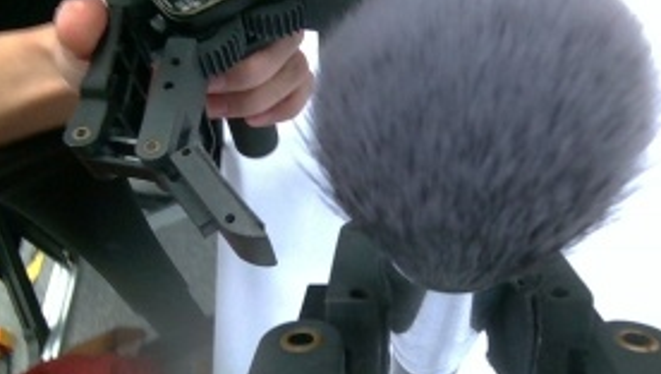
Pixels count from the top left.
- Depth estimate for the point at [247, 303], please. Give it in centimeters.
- Somewhere near 29.1 cm.
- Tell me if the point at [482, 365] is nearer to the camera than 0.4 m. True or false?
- True
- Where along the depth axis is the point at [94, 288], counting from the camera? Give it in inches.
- Roughly 58.2 in from the viewpoint.
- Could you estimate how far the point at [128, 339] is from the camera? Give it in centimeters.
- About 53.2 cm.
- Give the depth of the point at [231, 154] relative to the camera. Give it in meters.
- Somewhere near 0.393 m.
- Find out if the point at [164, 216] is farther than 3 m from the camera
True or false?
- False
